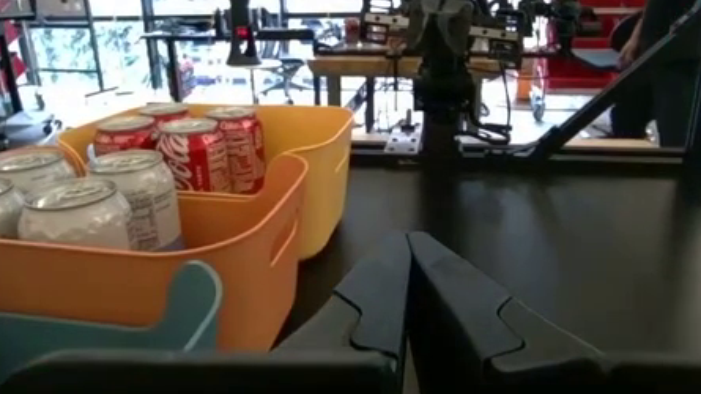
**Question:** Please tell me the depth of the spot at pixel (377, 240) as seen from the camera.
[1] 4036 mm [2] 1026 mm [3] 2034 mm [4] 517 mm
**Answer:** 4

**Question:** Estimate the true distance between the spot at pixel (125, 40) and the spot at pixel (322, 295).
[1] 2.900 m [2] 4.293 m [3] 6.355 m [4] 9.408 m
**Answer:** 2

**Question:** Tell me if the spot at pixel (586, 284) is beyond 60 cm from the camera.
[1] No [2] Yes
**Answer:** 1

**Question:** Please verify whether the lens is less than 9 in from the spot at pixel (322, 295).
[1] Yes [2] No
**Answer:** 2

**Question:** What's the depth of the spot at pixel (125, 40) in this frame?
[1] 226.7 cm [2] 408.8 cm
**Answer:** 2

